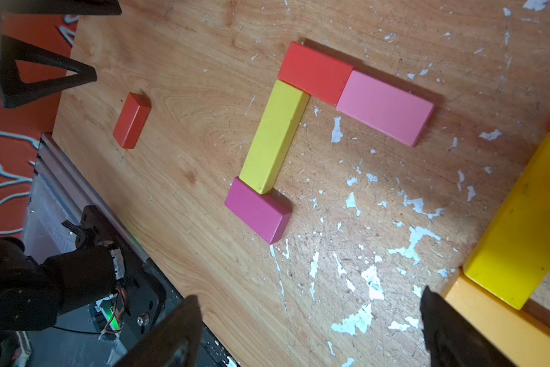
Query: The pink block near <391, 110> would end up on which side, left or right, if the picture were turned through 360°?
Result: right
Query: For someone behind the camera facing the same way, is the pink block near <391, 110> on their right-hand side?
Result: yes
